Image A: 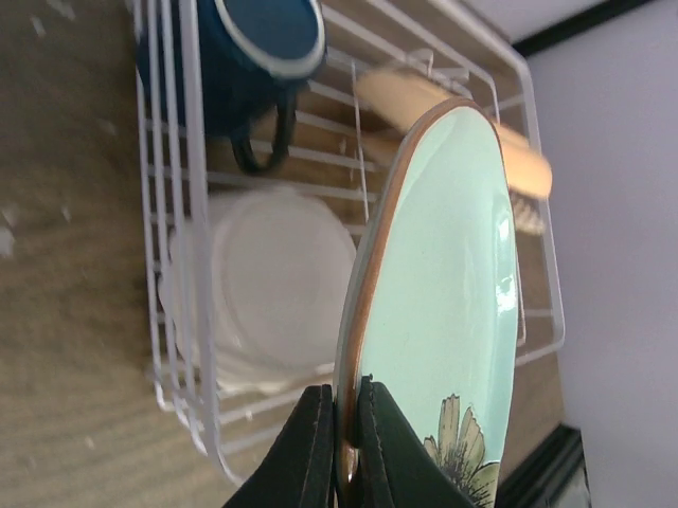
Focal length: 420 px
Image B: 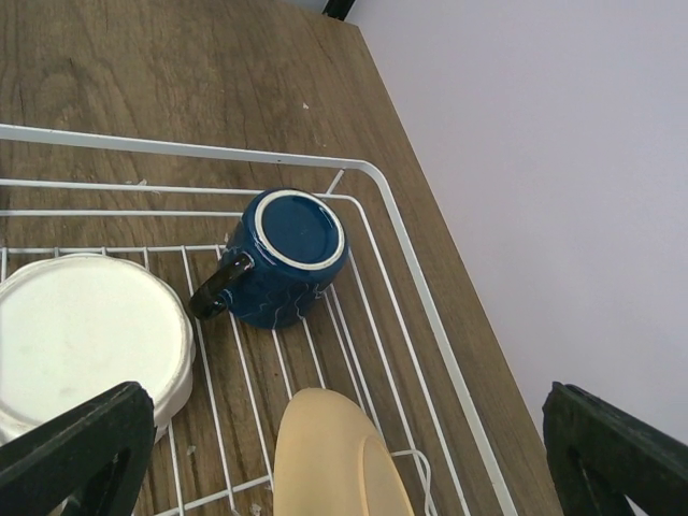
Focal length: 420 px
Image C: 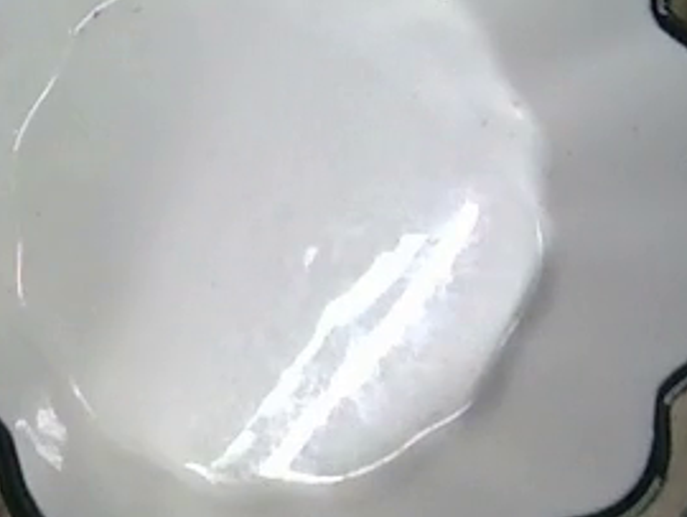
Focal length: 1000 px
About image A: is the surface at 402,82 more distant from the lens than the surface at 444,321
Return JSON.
{"result": true}
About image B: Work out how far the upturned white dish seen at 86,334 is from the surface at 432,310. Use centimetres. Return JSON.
{"result_cm": 23}
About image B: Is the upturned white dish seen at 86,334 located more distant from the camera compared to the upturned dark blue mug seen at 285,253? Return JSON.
{"result": false}
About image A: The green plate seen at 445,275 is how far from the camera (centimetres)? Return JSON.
{"result_cm": 17}
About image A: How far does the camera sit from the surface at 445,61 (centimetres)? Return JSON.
{"result_cm": 57}
